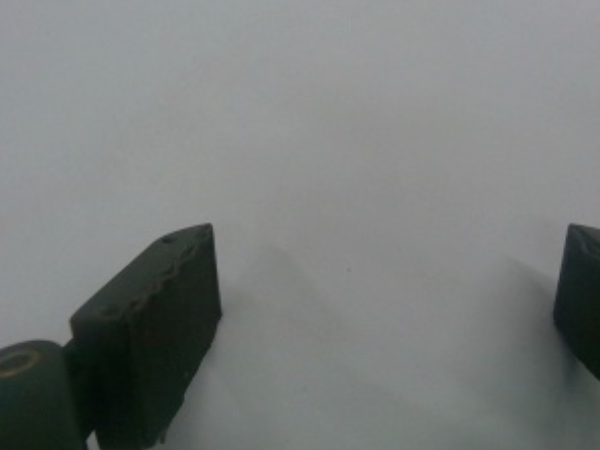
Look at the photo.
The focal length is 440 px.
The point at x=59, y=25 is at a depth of 6.3 in.
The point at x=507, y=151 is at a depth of 4.7 in.
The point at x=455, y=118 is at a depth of 4.9 in.
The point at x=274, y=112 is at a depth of 5.2 in.
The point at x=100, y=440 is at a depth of 2.6 in.
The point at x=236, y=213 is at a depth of 4.6 in.
